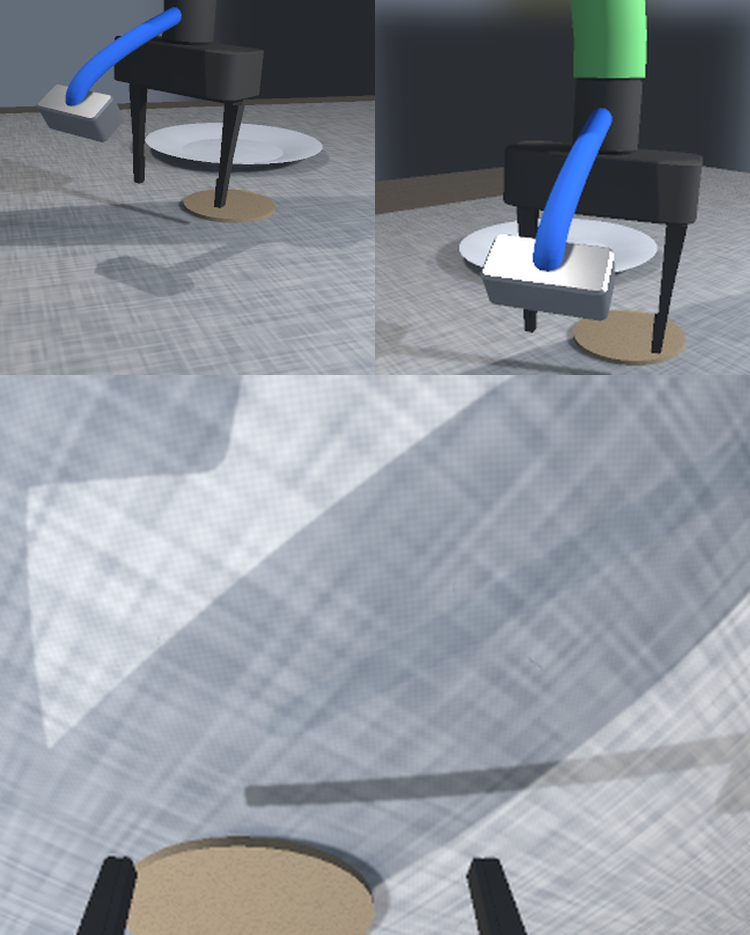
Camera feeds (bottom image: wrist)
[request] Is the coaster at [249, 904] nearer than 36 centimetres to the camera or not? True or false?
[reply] True.
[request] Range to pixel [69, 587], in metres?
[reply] 0.110 metres.
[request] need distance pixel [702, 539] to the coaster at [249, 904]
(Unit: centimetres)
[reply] 17.6 centimetres.
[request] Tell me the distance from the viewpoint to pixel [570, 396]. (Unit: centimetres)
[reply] 10.5 centimetres.
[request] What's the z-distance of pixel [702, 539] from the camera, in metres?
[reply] 0.128 metres.
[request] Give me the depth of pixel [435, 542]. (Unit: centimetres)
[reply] 11.9 centimetres.
